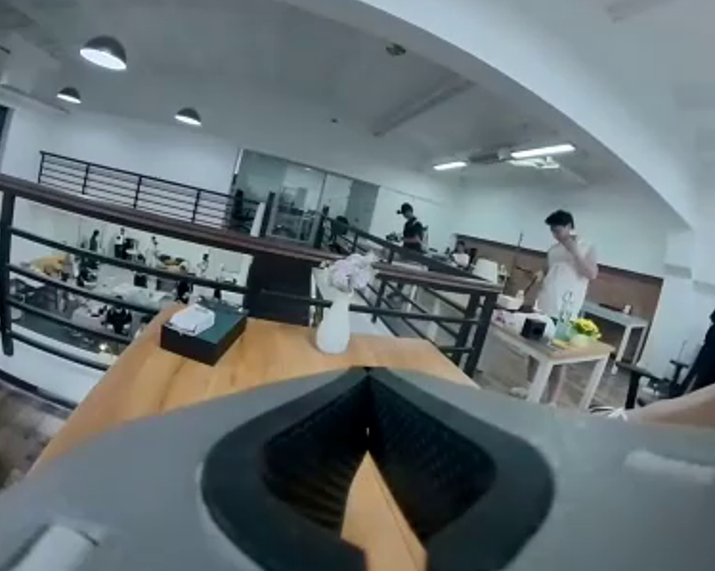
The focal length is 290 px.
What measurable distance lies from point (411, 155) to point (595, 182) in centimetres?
378.6

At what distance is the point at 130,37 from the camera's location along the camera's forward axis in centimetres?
284.7

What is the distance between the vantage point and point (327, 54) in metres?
3.287

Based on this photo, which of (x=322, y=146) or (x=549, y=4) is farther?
(x=322, y=146)

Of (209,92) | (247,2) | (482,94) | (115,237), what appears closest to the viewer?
(247,2)

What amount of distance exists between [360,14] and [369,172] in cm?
503.9

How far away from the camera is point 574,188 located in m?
3.984

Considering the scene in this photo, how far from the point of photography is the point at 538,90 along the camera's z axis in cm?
125.0

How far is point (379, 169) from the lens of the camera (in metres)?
5.901

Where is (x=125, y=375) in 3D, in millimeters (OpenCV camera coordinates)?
(-493, 211, 536)

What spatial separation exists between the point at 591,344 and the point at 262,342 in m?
1.983

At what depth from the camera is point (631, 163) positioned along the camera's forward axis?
1.622 m

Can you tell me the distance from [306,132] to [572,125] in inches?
201.77

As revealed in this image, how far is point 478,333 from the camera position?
65.78 inches

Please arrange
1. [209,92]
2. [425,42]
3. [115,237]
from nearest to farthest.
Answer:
[425,42] → [209,92] → [115,237]

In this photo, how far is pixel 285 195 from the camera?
6067 mm

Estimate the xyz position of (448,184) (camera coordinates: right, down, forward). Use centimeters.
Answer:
(209.6, -229.5, 613.9)

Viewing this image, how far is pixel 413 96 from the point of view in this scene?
4.035m

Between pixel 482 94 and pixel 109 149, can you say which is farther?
pixel 109 149

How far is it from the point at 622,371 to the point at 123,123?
1018.4 centimetres

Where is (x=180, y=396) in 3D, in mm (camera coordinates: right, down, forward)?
(-364, 241, 555)

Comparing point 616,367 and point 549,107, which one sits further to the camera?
point 616,367

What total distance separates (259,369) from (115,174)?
7.054 m
